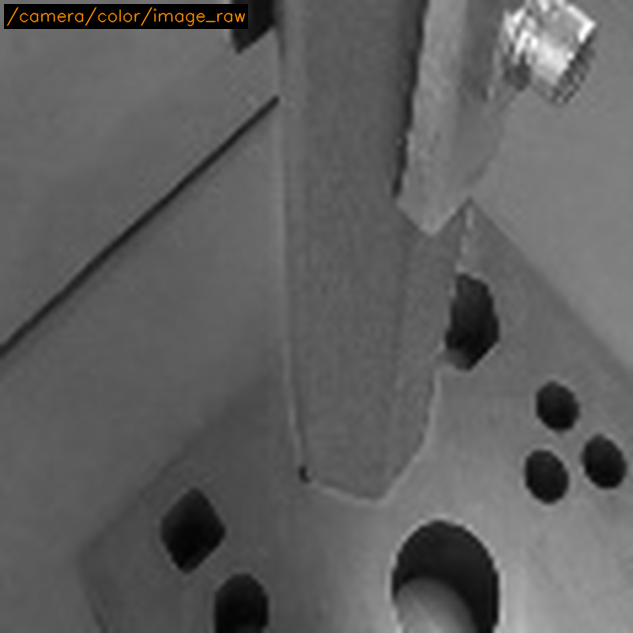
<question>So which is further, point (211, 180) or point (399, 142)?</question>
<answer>That's point (211, 180).</answer>
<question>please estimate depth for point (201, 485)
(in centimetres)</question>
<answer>Somewhere near 35.5 cm.</answer>
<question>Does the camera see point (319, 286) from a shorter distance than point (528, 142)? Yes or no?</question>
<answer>Yes.</answer>
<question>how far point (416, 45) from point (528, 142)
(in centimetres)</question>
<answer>Around 39.1 cm, point to point.</answer>
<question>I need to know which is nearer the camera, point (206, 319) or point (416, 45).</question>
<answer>Point (416, 45), by the look of it.</answer>
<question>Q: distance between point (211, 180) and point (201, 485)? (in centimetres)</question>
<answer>approx 17.3 cm</answer>
